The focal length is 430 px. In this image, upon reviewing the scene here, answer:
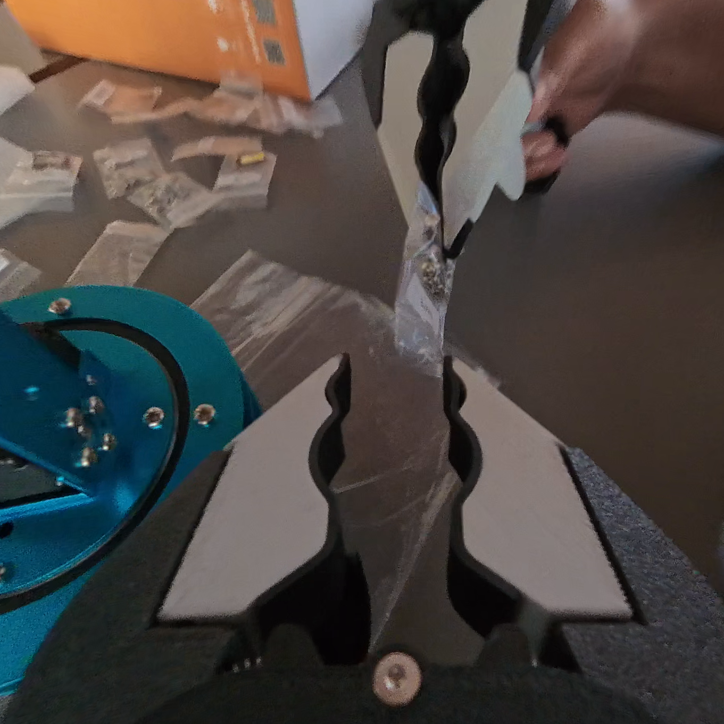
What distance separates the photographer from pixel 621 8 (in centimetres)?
22.6

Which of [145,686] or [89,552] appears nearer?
[145,686]

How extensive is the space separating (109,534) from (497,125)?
17.6 cm

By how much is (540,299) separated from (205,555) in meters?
0.223

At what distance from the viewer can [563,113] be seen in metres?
0.248

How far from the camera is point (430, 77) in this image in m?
0.183

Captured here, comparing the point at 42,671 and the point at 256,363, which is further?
the point at 256,363

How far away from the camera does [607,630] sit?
0.054m

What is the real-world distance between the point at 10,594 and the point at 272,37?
1.229 feet

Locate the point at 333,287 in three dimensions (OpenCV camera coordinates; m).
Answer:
(-0.014, -0.041, 0.257)

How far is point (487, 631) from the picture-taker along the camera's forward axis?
0.070 m

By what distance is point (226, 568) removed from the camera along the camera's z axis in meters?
0.068

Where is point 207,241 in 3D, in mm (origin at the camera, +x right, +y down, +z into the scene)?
(-93, -73, 288)

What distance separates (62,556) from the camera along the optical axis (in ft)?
0.358

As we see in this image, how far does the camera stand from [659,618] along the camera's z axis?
0.179ft

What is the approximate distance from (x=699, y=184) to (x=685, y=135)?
0.191ft

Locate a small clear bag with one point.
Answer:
(423,300)
